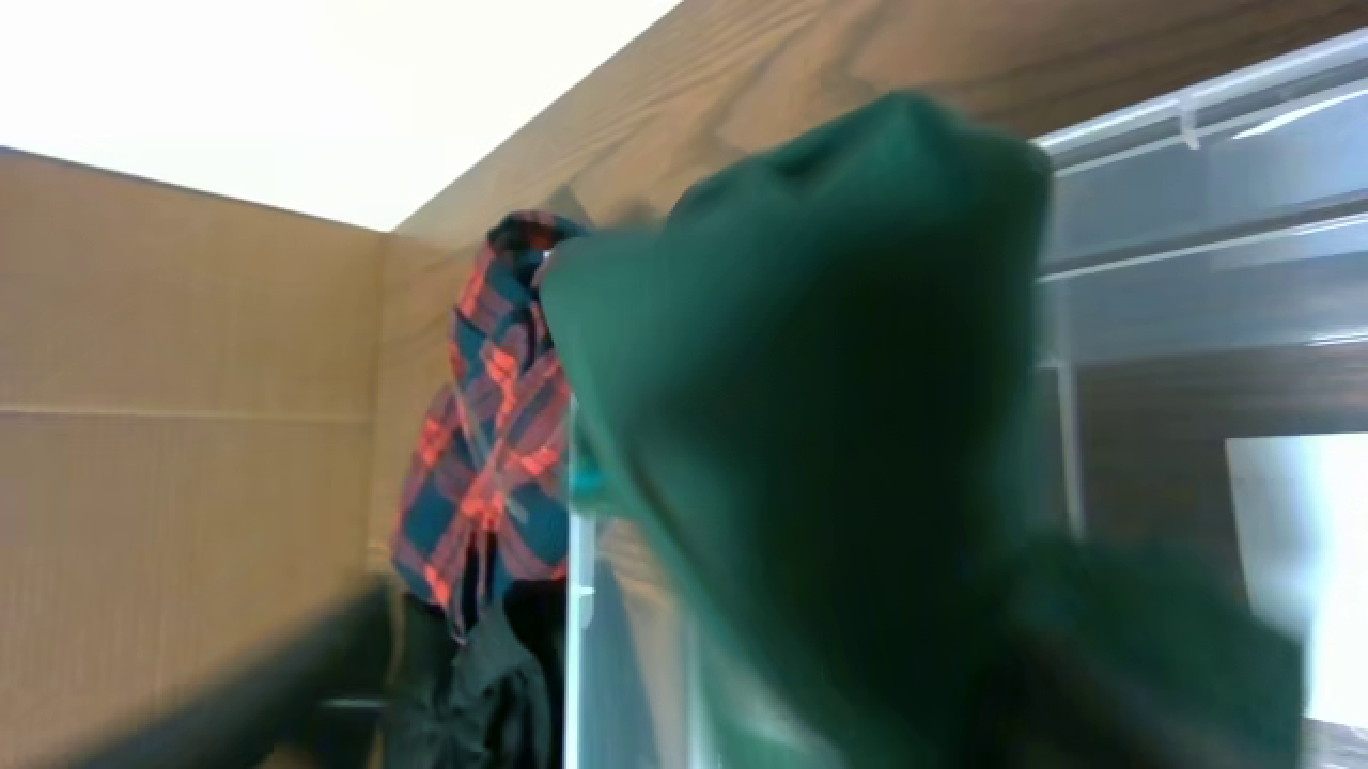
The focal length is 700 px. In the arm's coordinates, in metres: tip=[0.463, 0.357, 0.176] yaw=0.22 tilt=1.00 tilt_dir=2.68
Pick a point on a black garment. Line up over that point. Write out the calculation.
Black garment: pixel (473, 718)
Spot straight below the gripper: (1125, 550)
Offset right in the picture ≈ -0.325 m
Offset up in the picture ≈ -0.120 m
Picture right, in the arm's axes = (cos(yaw), sin(yaw)) = (cos(0.22), sin(0.22)) = (0.976, 0.218)
Picture up, in the arm's axes = (-sin(yaw), cos(yaw)) = (-0.218, 0.976)
Move = offset right * picture right + offset up * picture up = -0.325 * (0.976, 0.218) + (-0.120) * (-0.218, 0.976) = (-0.291, -0.188) m
Target = tip + move = (0.463, 0.357) + (-0.291, -0.188) = (0.172, 0.169) m
Distance to move = sqrt((-0.291)^2 + (-0.188)^2) = 0.346 m
Lined up before moving (within 0.02 m)? 0.346 >= 0.02, so no
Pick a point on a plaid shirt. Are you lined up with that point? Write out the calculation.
Plaid shirt: pixel (482, 532)
Spot straight below the gripper: (1125, 550)
Offset right in the picture ≈ -0.333 m
Offset up in the picture ≈ -0.015 m (measured parallel to the ground, though from here the point appears above the landing spot)
Picture right, in the arm's axes = (cos(yaw), sin(yaw)) = (cos(0.22), sin(0.22)) = (0.976, 0.218)
Picture up, in the arm's axes = (-sin(yaw), cos(yaw)) = (-0.218, 0.976)
Move = offset right * picture right + offset up * picture up = -0.333 * (0.976, 0.218) + (-0.015) * (-0.218, 0.976) = (-0.322, -0.087) m
Target = tip + move = (0.463, 0.357) + (-0.322, -0.087) = (0.141, 0.270) m
Distance to move = sqrt((-0.322)^2 + (-0.087)^2) = 0.334 m
Lined up (within 0.02 m)? 0.334 >= 0.02, so no
